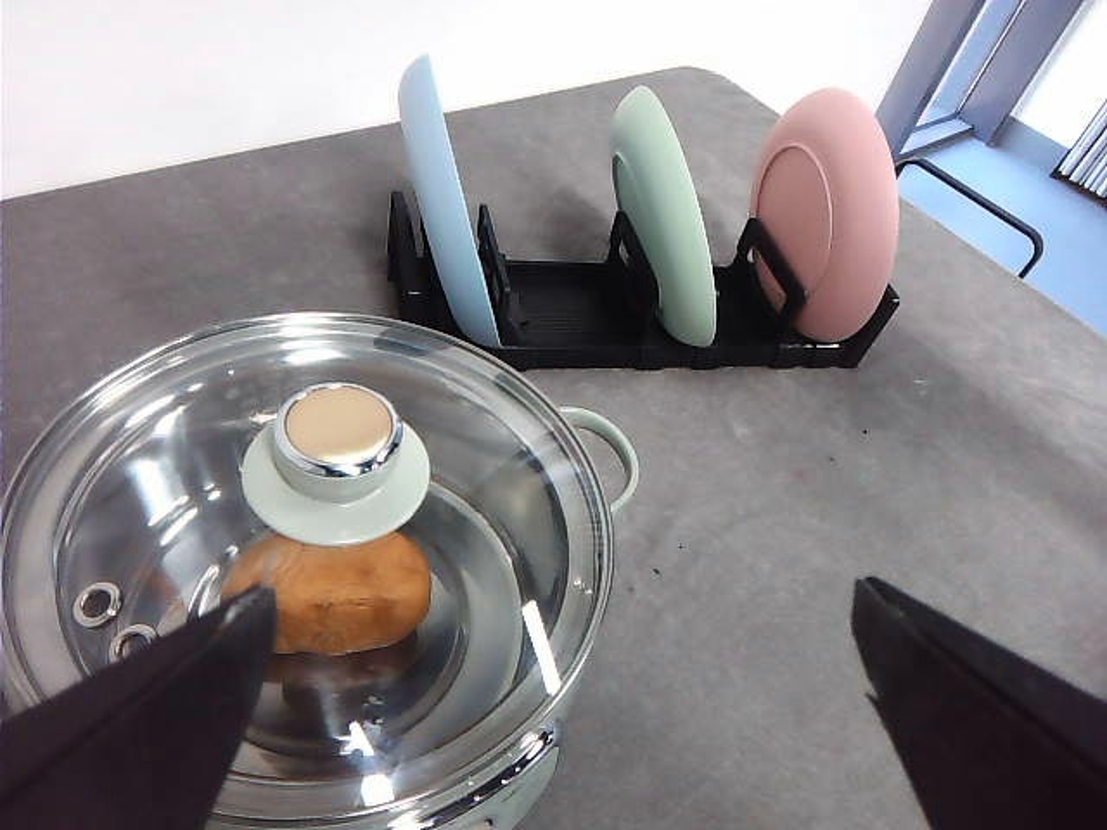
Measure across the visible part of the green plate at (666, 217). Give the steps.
Physical span ≈ 19.7 cm
Edge pixels: (623, 97), (699, 346)
Span in the image = √((699 − 623)² + (346 − 97)²) = 260 px
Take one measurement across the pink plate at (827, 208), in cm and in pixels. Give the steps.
Physical span ≈ 19.2 cm
Edge pixels: (825, 90), (825, 339)
Span in the image = 339 − 90 = 249 px
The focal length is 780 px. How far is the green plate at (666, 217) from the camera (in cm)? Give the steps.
Distance from the camera = focal length × physical span ÷ span in the image = 780 × 19.7 ÷ 260 = 59.1 cm
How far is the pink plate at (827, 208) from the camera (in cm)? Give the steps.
Distance from the camera = focal length × physical span ÷ span in the image = 780 × 19.2 ÷ 249 = 60.1 cm
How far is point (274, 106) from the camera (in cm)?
72.3
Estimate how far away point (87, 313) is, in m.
0.556
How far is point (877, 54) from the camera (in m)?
1.477
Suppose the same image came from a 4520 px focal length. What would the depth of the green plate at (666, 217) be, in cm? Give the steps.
Distance from the camera = focal length × physical span ÷ span in the image = 4520 × 19.7 ÷ 260 = 342.5 cm
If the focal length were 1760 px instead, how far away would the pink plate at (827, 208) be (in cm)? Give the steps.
Distance from the camera = focal length × physical span ÷ span in the image = 1760 × 19.2 ÷ 249 = 135.7 cm
